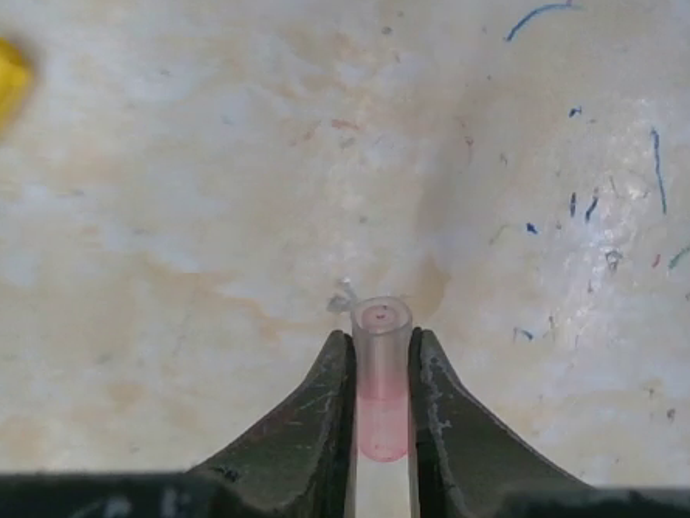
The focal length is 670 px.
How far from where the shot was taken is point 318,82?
19.2 cm

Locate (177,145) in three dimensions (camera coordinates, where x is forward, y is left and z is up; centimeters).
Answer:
(20.6, 5.0, 3.4)

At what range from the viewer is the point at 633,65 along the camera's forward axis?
0.17 meters

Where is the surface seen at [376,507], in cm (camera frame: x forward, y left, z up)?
(23.7, -1.1, -8.8)

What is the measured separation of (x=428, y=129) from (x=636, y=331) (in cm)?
8.8

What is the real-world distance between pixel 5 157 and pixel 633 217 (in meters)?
0.19

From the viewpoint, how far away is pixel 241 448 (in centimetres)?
8.6

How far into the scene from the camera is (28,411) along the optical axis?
0.25m

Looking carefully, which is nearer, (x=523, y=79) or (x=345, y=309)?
(x=523, y=79)

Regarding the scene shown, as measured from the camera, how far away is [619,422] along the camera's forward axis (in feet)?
0.68

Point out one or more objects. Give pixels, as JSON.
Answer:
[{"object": "pink cap", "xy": [382, 390]}]

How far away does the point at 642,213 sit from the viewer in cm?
18.6

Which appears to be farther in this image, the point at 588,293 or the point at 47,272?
the point at 47,272

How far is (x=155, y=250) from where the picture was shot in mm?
219

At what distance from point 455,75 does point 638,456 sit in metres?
0.14

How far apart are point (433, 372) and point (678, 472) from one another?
0.14 m

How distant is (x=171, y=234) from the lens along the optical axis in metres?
0.22

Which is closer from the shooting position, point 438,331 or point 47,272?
point 438,331
